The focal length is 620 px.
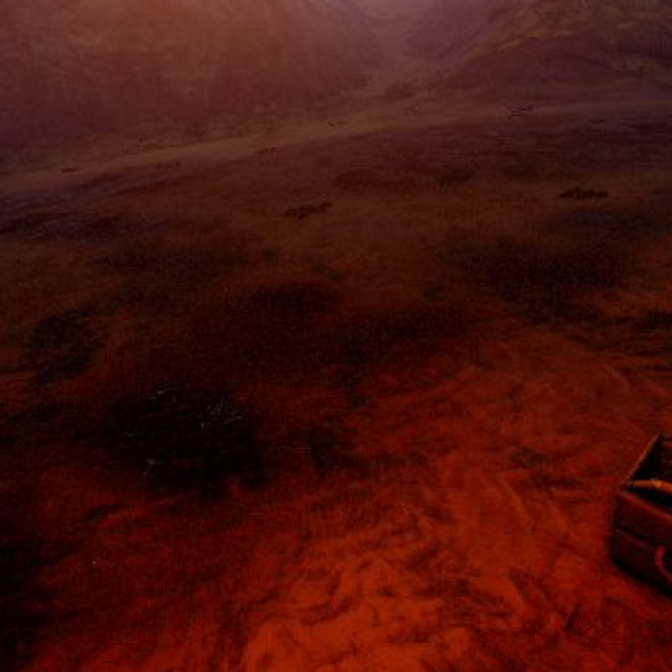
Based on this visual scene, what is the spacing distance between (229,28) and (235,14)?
94 cm

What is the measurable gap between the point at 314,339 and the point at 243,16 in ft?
89.4

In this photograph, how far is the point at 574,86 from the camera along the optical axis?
67.7 feet

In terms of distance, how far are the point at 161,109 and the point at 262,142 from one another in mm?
8490

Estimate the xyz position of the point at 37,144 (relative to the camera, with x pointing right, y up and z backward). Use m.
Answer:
(-11.11, 7.11, -21.95)

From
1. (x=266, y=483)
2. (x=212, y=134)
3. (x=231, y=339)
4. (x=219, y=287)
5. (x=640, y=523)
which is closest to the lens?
(x=640, y=523)

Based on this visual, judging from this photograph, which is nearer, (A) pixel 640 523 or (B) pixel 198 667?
(B) pixel 198 667

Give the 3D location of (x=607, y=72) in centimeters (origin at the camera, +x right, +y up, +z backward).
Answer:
(827, 818, -2063)

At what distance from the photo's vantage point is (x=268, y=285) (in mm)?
6171

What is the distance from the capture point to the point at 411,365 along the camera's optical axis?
4363 mm

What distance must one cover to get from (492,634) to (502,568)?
0.33 meters

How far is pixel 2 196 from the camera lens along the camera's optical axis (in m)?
13.6

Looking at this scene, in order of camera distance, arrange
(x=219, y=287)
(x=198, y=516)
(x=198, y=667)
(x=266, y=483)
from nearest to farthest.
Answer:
(x=198, y=667)
(x=198, y=516)
(x=266, y=483)
(x=219, y=287)

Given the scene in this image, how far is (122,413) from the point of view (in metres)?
3.98

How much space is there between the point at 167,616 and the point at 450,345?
2.81 m

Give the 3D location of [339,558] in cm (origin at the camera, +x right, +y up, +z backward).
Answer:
(0, -96, -268)

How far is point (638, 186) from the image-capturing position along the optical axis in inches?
332

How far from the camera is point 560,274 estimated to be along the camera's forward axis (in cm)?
563

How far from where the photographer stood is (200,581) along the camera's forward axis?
2588 millimetres

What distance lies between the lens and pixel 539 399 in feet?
12.5

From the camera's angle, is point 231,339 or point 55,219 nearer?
point 231,339

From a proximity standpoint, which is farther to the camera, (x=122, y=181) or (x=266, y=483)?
(x=122, y=181)

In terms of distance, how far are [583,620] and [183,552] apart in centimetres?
165
